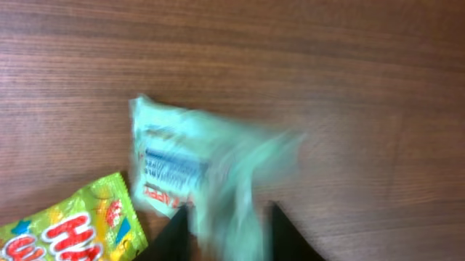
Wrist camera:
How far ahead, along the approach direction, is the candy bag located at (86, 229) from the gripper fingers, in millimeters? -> 46
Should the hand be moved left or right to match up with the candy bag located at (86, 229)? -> left
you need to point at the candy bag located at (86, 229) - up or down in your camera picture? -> down
